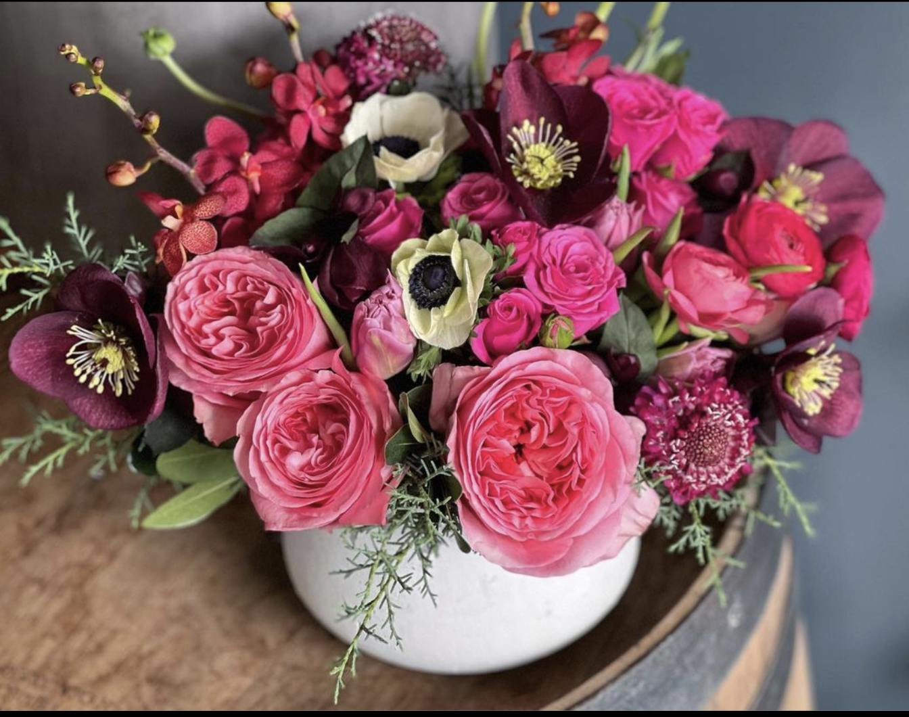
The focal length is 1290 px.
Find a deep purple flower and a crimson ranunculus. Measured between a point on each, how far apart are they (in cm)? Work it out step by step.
Deep purple flower: pixel (793, 175), depth ≈ 66.3 cm
Crimson ranunculus: pixel (774, 245), depth ≈ 58.7 cm
Difference in the image plane ≈ 5.1 cm
Depth difference = 66.3 − 58.7 = 7.6 cm
Distance = √(difference in the image plane² + depth difference²) = √(5.1² + 7.6²) = 9.2 cm
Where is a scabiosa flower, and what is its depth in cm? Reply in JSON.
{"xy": [695, 435], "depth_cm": 56.3}
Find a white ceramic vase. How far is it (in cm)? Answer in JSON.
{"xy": [462, 607], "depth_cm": 62.9}
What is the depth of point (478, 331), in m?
0.543
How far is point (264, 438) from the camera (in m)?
0.544
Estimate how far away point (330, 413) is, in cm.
55.8
